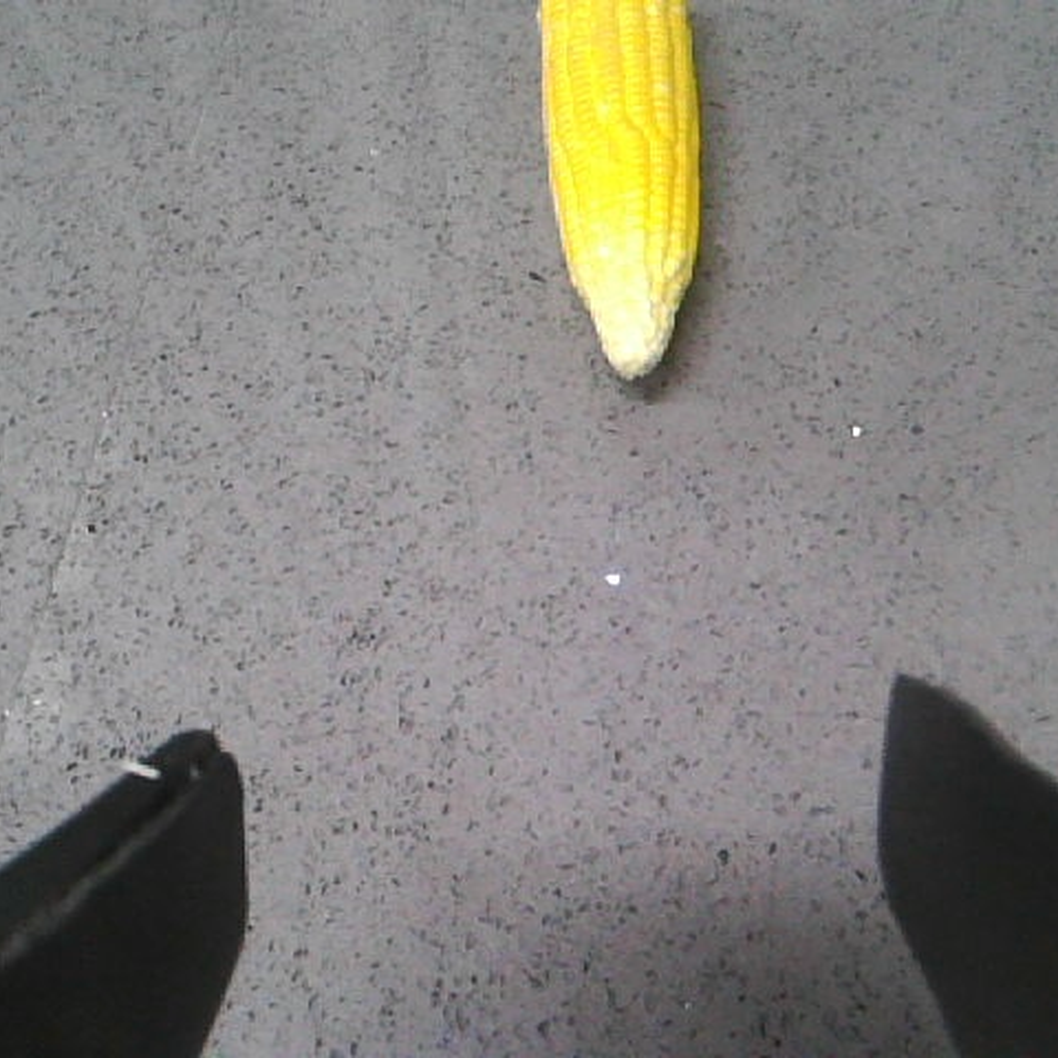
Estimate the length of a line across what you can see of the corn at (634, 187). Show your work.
Actual size ≈ 4.3 cm
Opposite edges: (555, 190), (698, 186)
Size in pixels = √((698 - 555)² + (190 - 186)²) = 143 px
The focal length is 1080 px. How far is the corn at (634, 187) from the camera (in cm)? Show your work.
Distance = focal length · actual size / size in pixels = 1080 · 4.3 / 143 = 32.5 cm
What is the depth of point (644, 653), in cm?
27.9
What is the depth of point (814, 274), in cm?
35.1
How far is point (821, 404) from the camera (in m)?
0.323
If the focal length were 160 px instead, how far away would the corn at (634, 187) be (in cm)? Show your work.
Distance = focal length · actual size / size in pixels = 160 · 4.3 / 143 = 4.8 cm
